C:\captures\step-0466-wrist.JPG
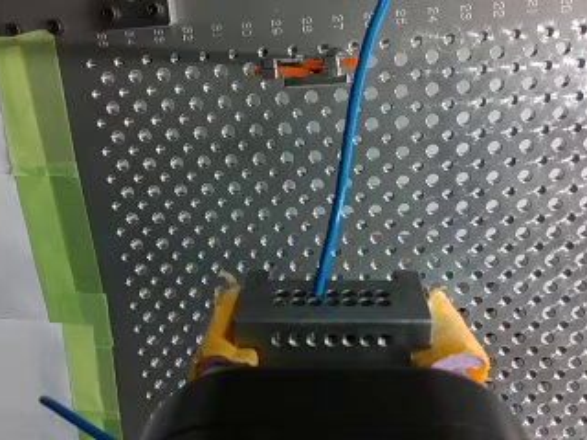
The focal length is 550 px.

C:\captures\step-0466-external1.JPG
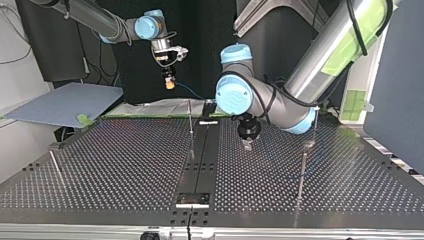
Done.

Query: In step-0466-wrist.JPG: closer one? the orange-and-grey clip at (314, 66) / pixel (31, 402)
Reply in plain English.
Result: the orange-and-grey clip at (314, 66)
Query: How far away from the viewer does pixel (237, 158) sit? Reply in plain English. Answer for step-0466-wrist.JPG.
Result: I'd say 39.2 centimetres.
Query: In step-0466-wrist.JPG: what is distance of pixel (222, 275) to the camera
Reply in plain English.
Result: The depth is 41.8 centimetres.
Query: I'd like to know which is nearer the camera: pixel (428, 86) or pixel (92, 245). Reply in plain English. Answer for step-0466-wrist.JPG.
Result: Going with pixel (428, 86).
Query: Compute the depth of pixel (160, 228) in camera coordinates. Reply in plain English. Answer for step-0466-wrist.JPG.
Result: It's about 41.6 centimetres away.
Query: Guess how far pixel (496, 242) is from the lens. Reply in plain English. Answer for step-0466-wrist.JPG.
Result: 37.9 centimetres, roughly.
